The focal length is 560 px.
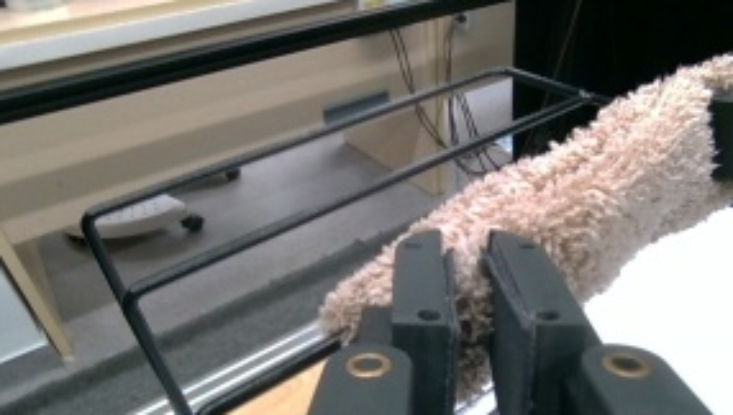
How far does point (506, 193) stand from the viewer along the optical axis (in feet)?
0.44

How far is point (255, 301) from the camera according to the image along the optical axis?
149.2 cm

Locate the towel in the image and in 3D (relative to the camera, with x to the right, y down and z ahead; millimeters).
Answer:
(606, 180), at (58, -6, 131)

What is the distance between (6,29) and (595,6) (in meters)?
1.25

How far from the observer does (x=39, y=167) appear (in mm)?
1211

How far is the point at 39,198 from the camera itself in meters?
1.23

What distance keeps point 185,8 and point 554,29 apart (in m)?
0.86

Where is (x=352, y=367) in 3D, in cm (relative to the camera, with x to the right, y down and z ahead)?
(-0.2, 2.0, 6.8)

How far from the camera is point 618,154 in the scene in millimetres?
139

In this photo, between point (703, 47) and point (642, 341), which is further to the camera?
point (703, 47)

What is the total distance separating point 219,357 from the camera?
1.33m

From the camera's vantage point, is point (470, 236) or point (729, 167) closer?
point (470, 236)

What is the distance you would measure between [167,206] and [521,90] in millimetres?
1096

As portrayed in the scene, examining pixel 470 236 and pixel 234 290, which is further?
pixel 234 290

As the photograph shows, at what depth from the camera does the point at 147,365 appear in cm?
133.0

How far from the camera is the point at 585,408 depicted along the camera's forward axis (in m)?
0.06

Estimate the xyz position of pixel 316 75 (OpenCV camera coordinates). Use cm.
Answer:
(-12.5, -33.6, 146.6)
